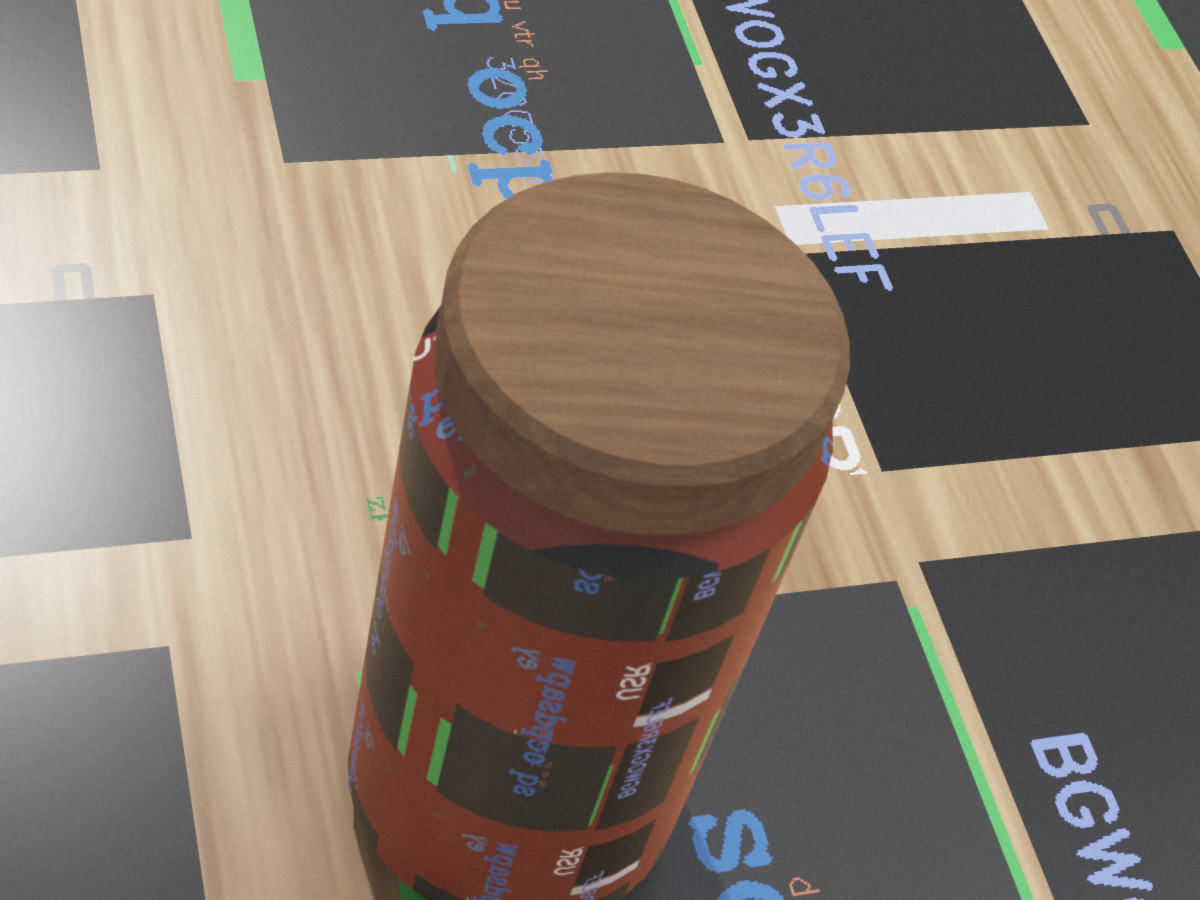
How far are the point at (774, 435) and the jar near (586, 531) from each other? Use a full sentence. The 3D distance between the point at (774, 435) and the jar near (586, 531) comes to 29 mm.
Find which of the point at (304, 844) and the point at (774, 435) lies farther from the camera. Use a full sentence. Measured from the camera, the farther of the point at (304, 844) and the point at (774, 435) is the point at (304, 844).
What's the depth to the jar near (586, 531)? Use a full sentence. From where the picture was taken, the jar near (586, 531) is about 276 mm away.
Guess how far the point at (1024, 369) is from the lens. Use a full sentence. The point at (1024, 369) has a depth from the camera of 479 mm.
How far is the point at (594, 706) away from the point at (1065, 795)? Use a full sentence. The distance from the point at (594, 706) to the point at (1065, 795) is 143 mm.
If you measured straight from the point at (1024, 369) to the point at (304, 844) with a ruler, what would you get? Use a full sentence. distance from the point at (1024, 369) to the point at (304, 844) is roughly 208 mm
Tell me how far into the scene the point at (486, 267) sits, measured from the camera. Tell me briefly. The depth of the point at (486, 267) is 281 mm.
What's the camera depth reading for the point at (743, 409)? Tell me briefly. The point at (743, 409) is at a depth of 273 mm.
